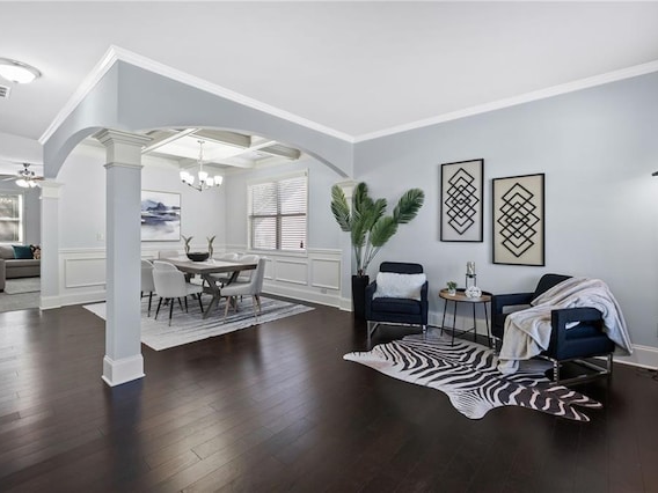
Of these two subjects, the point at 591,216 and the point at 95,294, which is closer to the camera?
the point at 591,216

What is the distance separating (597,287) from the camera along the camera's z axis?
3.00 m

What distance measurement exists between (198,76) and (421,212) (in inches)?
121

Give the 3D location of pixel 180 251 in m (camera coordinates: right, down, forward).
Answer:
(-3.23, 0.12, 7.12)

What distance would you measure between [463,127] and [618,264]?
218 cm

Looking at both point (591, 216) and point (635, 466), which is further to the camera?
point (591, 216)

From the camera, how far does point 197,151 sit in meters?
6.24

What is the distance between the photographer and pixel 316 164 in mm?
6007

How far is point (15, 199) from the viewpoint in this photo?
30.7 feet

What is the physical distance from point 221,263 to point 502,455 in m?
4.28

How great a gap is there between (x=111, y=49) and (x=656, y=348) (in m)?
5.41

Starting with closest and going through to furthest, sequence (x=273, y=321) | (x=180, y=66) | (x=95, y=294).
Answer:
(x=180, y=66) → (x=273, y=321) → (x=95, y=294)

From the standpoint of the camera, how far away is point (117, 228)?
8.83 feet

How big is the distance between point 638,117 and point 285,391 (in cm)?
402

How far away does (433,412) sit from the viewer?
231 cm

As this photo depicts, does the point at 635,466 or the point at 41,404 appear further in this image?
the point at 41,404

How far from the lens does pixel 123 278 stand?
274 centimetres

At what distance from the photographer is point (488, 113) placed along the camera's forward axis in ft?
12.8

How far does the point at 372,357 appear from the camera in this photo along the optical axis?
3.32 m

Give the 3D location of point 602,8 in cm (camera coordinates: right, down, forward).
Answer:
(185, -160, 224)

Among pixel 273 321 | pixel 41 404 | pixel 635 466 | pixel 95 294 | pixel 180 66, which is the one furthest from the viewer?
pixel 95 294

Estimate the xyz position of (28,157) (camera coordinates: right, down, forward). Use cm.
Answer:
(-599, -176, 653)

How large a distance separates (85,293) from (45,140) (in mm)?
2543
